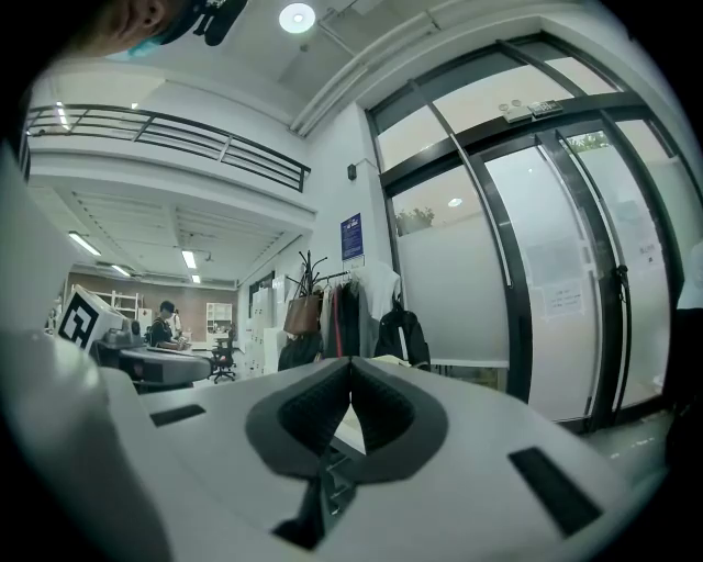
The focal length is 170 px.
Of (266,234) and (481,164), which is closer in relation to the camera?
(481,164)

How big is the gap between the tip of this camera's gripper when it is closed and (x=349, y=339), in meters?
1.10

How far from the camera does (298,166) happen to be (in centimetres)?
243.5

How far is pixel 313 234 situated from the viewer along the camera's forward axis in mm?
2217

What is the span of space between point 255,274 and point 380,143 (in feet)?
13.62

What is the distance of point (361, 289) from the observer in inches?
46.96

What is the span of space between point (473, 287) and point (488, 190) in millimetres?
808

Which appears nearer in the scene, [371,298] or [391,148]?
[371,298]

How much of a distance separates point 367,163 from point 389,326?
1.75m

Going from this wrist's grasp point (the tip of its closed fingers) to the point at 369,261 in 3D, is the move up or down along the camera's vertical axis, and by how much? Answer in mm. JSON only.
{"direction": "up", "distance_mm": 205}

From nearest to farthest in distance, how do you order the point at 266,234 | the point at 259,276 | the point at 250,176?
the point at 250,176 < the point at 266,234 < the point at 259,276

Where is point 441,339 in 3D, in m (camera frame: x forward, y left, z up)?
(1.289, -0.783, -0.530)

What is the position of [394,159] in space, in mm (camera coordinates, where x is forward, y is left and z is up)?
(1759, -546, 1473)

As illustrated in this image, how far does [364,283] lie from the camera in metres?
1.30

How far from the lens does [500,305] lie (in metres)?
0.98

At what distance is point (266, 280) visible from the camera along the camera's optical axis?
3886mm

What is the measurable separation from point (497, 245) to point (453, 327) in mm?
737

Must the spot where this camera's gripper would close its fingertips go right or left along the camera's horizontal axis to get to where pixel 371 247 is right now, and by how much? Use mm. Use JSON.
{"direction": "right", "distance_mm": 197}

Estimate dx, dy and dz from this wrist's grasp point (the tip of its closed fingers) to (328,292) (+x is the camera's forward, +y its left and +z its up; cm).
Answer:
(128.6, 17.7, -6.4)

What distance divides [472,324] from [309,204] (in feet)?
7.67

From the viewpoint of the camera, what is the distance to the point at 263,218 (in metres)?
1.84

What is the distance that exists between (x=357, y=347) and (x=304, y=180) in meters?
2.78

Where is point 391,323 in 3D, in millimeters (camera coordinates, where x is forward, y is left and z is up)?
(1021, -260, -284)

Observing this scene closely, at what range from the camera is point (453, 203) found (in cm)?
130.7

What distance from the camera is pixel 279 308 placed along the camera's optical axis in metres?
1.99

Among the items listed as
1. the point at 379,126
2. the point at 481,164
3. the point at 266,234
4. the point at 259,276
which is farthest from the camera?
the point at 259,276
